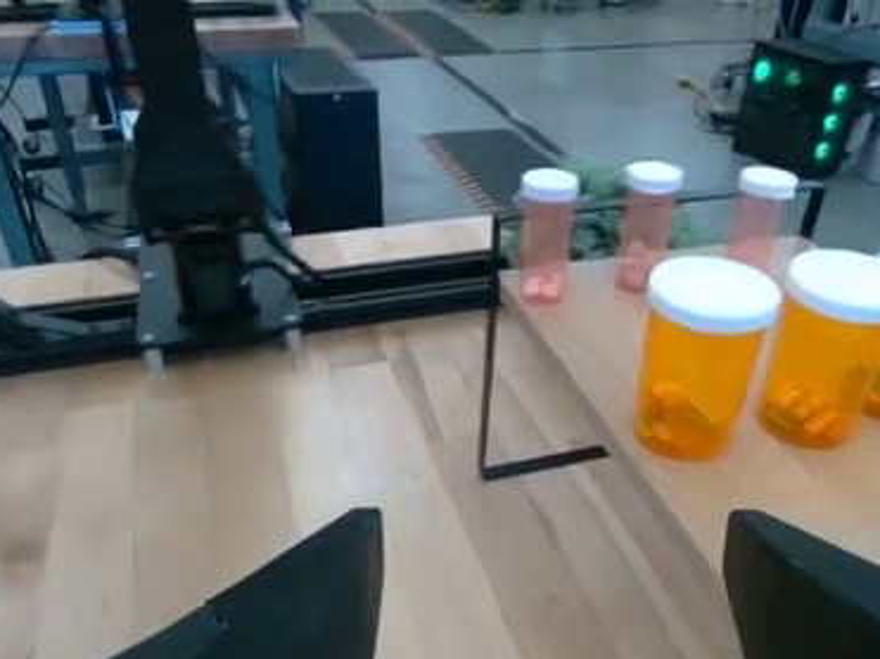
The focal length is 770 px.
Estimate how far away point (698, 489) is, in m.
0.283
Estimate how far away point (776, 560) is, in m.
0.091
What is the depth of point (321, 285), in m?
0.672
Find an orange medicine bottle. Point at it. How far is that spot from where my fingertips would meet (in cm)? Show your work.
Where the fingertips would meet: pixel (555, 551), depth ≈ 10.9 cm
Orange medicine bottle: pixel (852, 297), depth ≈ 27.0 cm
Forward = object depth − fingertip depth = 27.0 − 10.9 = 16.1 cm
Right of the fingertips ≈ 12.1 cm
Down from the fingertips ≈ -6.2 cm
Straight-line distance = √(forward² + right² + down²) = √(16.1² + 12.1² + (-6.2)²) = 21.1 cm
